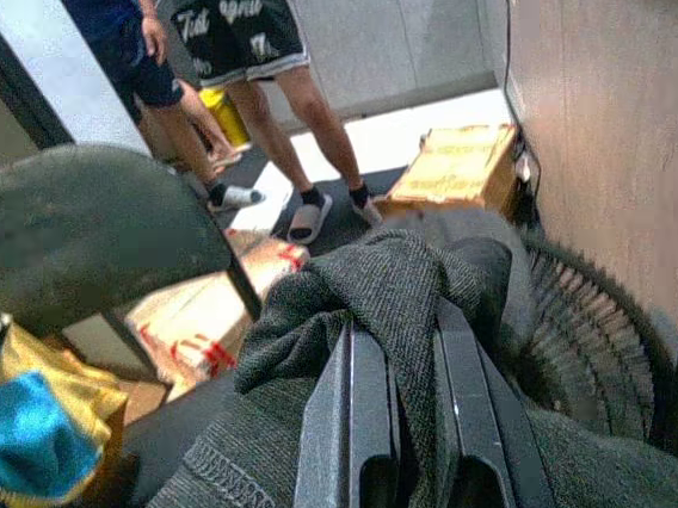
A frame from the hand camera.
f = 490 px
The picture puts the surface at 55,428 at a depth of 318 mm.
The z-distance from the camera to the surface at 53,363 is 439 mm.
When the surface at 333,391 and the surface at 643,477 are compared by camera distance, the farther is the surface at 643,477.
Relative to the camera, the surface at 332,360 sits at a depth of 86 mm.
